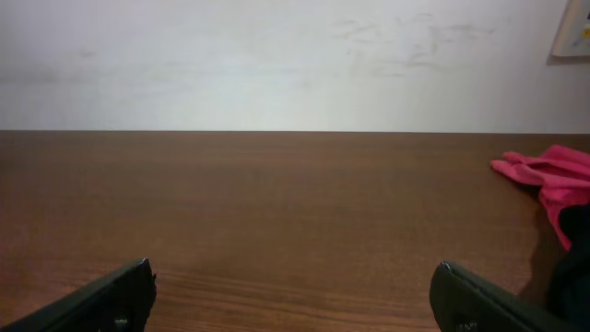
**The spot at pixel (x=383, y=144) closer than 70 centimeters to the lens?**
Yep.

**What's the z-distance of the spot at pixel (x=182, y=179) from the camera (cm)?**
Somewhere near 49.2 centimeters.

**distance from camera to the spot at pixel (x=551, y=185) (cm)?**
37.8 centimeters from the camera.

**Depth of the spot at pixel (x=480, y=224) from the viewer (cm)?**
About 35.9 centimeters.

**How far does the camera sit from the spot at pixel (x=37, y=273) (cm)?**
About 32.9 centimeters from the camera.

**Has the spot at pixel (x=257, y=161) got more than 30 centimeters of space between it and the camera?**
Yep.

